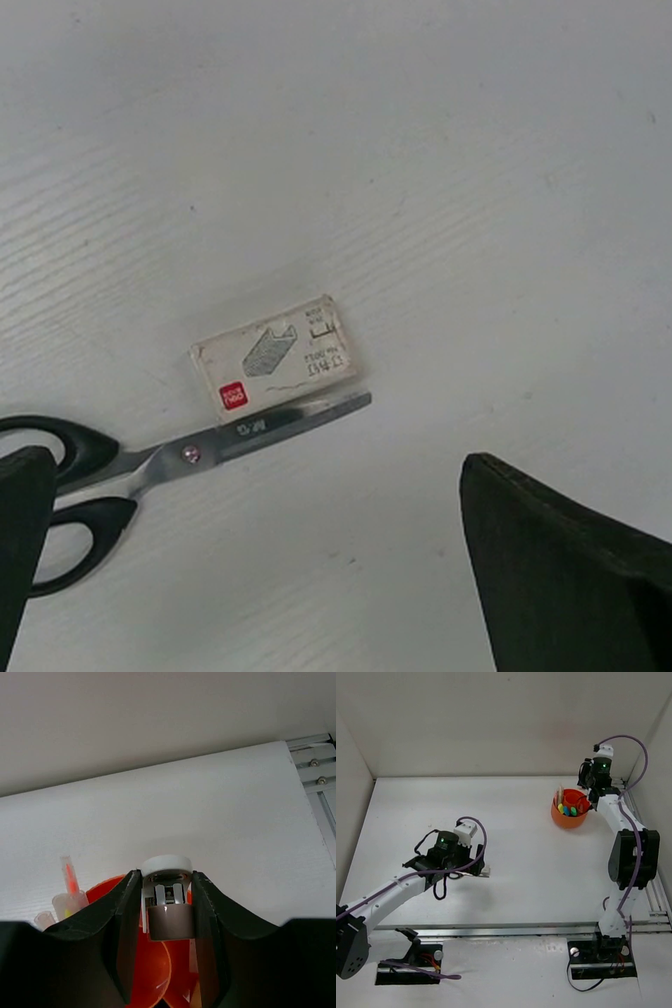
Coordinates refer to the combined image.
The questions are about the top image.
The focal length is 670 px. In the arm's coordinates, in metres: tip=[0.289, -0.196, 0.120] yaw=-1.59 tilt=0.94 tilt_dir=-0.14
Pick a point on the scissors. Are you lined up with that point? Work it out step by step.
Scissors: pixel (166, 462)
Where the gripper would land if it went straight down: (220, 445)
Gap right in the image ≈ -0.020 m
Gap up in the image ≈ -0.006 m
Image right, in the arm's axes = (cos(yaw), sin(yaw)) = (cos(-1.59), sin(-1.59)) = (-0.019, -1.000)
Image up, in the arm's axes = (-sin(yaw), cos(yaw)) = (1.000, -0.019)
Move = gap right × image right + gap up × image up = -0.020 × (-0.019, -1.000) + (-0.006) × (1.000, -0.019) = (-0.006, 0.020) m
Goal = tip + move = (0.289, -0.196) + (-0.006, 0.020) = (0.283, -0.176) m
Length of the move = √((-0.006)² + 0.020²) = 0.021 m
Lined up (within 0.02 m)? 0.021 ≥ 0.02, so no
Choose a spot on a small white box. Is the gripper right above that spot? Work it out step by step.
Small white box: pixel (272, 352)
Where the gripper would land if it went straight down: (220, 445)
Gap right in the image ≈ 0.016 m
Gap up in the image ≈ 0.032 m
Image right, in the arm's axes = (cos(yaw), sin(yaw)) = (cos(-1.59), sin(-1.59)) = (-0.019, -1.000)
Image up, in the arm's axes = (-sin(yaw), cos(yaw)) = (1.000, -0.019)
Move = gap right × image right + gap up × image up = 0.016 × (-0.019, -1.000) + 0.032 × (1.000, -0.019) = (0.032, -0.017) m
Goal = tip + move = (0.289, -0.196) + (0.032, -0.017) = (0.321, -0.213) m
Length of the move = √(0.032² + (-0.017)²) = 0.036 m
Lined up (within 0.02 m)? 0.036 ≥ 0.02, so no
